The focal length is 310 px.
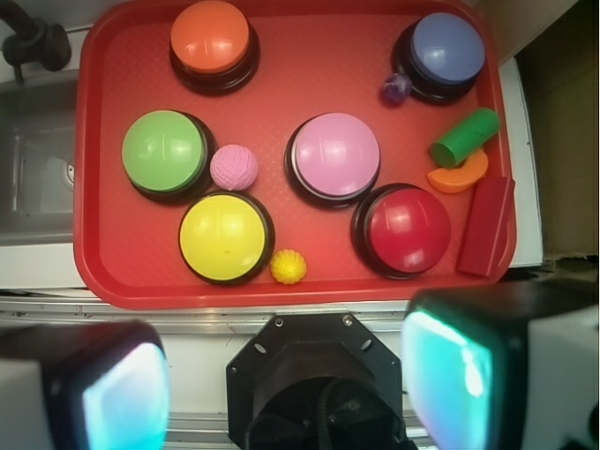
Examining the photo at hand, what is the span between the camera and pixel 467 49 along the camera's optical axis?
0.270m

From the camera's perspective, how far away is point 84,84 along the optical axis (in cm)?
27.7

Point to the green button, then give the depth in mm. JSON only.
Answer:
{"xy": [165, 151], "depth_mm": 256}

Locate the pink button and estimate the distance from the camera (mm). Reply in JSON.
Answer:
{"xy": [336, 156], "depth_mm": 260}

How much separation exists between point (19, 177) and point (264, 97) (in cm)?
29.3

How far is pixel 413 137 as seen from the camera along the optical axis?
294mm

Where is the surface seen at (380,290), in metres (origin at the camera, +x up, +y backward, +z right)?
(-0.054, -0.276, 0.085)

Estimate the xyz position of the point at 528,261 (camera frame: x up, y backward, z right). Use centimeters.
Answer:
(-3.2, -29.5, 24.4)

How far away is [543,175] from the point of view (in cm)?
29.7

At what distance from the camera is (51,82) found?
1.065ft

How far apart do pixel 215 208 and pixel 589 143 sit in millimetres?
349

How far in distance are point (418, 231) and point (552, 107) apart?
8.08 inches

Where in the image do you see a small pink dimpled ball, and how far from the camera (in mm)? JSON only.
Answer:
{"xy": [233, 167], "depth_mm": 257}

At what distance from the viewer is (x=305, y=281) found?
285 millimetres

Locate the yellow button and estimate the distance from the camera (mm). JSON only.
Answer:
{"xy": [223, 235], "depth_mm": 252}

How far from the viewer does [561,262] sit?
289 millimetres

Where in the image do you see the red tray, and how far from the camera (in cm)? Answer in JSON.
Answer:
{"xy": [103, 244], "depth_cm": 28.6}

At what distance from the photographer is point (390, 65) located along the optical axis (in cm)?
29.7

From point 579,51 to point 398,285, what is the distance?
0.929ft
